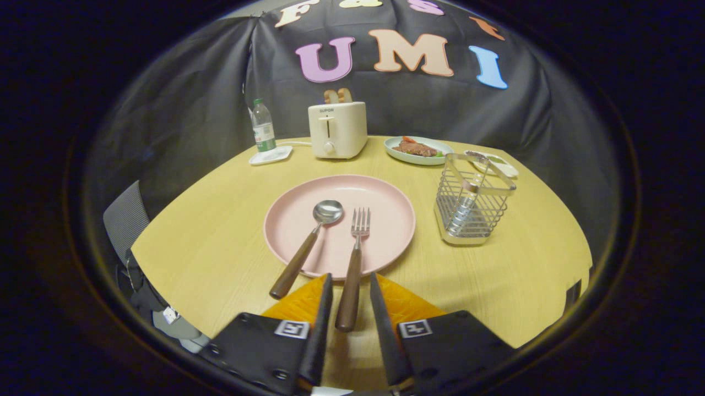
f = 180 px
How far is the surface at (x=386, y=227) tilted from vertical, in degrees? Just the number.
81
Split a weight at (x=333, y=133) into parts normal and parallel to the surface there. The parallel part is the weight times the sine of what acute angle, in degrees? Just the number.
86
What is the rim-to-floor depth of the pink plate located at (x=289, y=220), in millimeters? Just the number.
26
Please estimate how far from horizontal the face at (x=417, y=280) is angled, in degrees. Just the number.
0
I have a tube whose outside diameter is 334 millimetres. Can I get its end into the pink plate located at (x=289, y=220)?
No.
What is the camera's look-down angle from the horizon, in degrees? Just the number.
38
